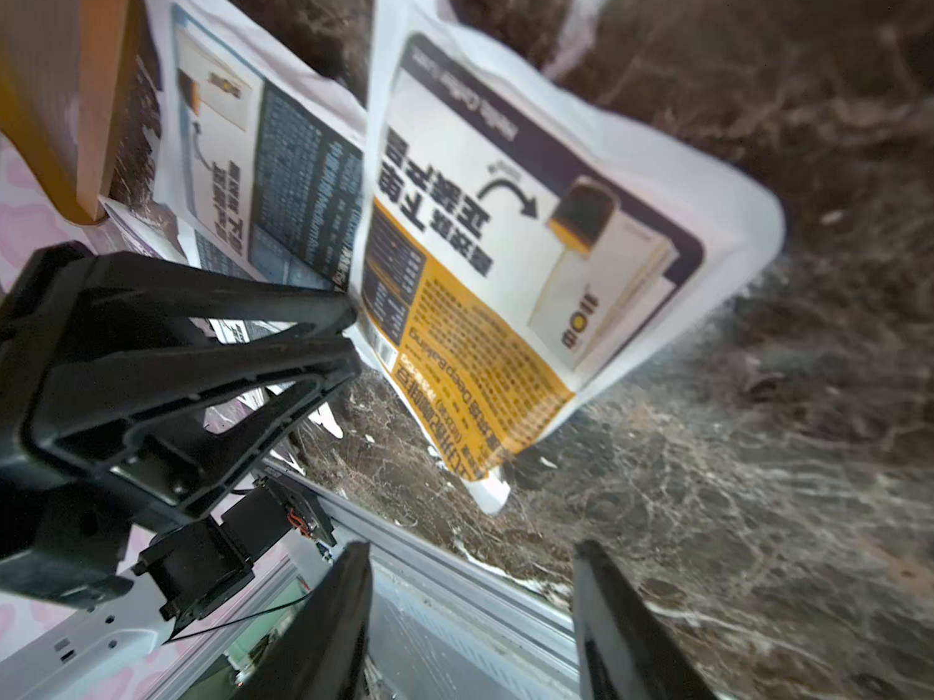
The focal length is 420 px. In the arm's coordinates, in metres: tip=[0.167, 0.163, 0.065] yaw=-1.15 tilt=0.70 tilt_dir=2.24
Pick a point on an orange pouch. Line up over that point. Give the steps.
Orange pouch: at (497, 223)
Going straight down, the gripper lands at: (590, 410)
Offset right in the picture: about -0.023 m
Offset up in the picture: about 0.059 m
Picture right, in the arm's axes = (cos(yaw), sin(yaw)) = (cos(-1.15), sin(-1.15)) = (0.408, -0.913)
Picture up, in the arm's axes = (-sin(yaw), cos(yaw)) = (0.913, 0.408)
Move = offset right * picture right + offset up * picture up = -0.023 * (0.408, -0.913) + 0.059 * (0.913, 0.408) = (0.044, 0.045) m
Target = tip + move = (0.167, 0.163) + (0.044, 0.045) = (0.211, 0.208) m
Length of the move = sqrt(0.044^2 + 0.045^2) = 0.063 m
Already lined up (within 0.02 m)? 0.063 >= 0.02, so no
